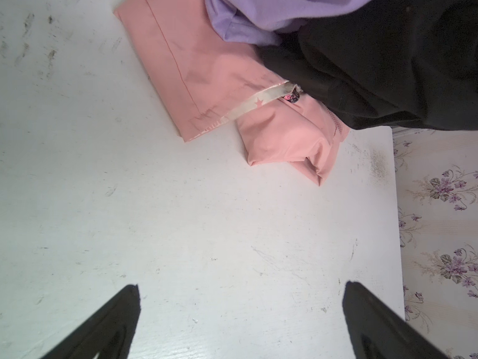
If one arm comes in from the left edge of the photo and another from the right, which arm is nearer to the black cloth at (436, 59), left or right? right
Between the black cloth at (436, 59) and the image centre, which has the larger pixel x-coordinate, the object or the centre? the object
